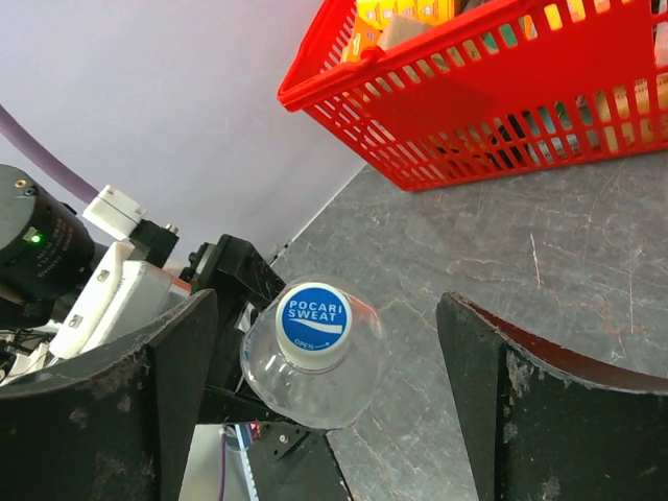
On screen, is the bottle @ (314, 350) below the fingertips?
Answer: Yes
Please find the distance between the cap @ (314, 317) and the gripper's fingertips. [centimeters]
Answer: 1.1 cm
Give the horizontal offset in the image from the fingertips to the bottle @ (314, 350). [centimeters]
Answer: Left 0.5 cm
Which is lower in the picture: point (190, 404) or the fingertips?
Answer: Point (190, 404)
